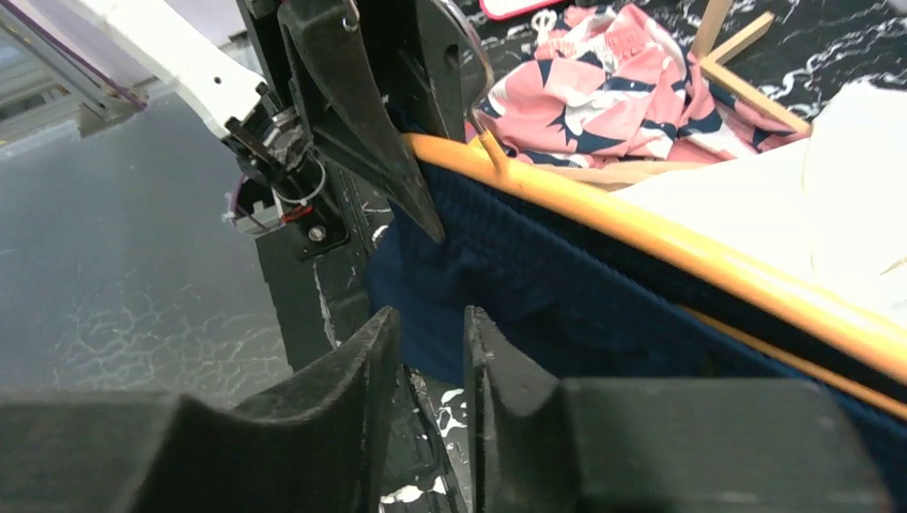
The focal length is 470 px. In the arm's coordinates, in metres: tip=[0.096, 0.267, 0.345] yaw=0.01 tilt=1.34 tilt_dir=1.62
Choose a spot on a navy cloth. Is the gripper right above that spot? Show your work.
Navy cloth: at (511, 251)
Spot straight below the gripper: (497, 432)
Gap right in the picture: about 0.027 m
Gap up in the picture: about 0.041 m
Picture right, in the arm's axes = (cos(yaw), sin(yaw)) = (cos(0.01), sin(0.01)) = (1.000, 0.010)
Picture up, in the arm's axes = (-sin(yaw), cos(yaw)) = (-0.010, 1.000)
Move = gap right * picture right + gap up * picture up = 0.027 * (1.000, 0.010) + 0.041 * (-0.010, 1.000) = (0.027, 0.041) m
New position = tip + move = (0.096, 0.267) + (0.027, 0.041) = (0.123, 0.308) m
Length of the move = sqrt(0.027^2 + 0.041^2) = 0.049 m
Lined up (within 0.02 m)? 0.049 >= 0.02, so no
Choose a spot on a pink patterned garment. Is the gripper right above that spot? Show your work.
Pink patterned garment: at (609, 100)
Spot straight below the gripper: (497, 432)
Gap right in the picture: about 0.142 m
Gap up in the picture: about 0.326 m
Picture right, in the arm's axes = (cos(yaw), sin(yaw)) = (cos(0.01), sin(0.01)) = (1.000, 0.010)
Picture up, in the arm's axes = (-sin(yaw), cos(yaw)) = (-0.010, 1.000)
Move = gap right * picture right + gap up * picture up = 0.142 * (1.000, 0.010) + 0.326 * (-0.010, 1.000) = (0.139, 0.327) m
New position = tip + move = (0.096, 0.267) + (0.139, 0.327) = (0.235, 0.594) m
Length of the move = sqrt(0.139^2 + 0.327^2) = 0.355 m
Lined up (within 0.02 m)? 0.355 >= 0.02, so no
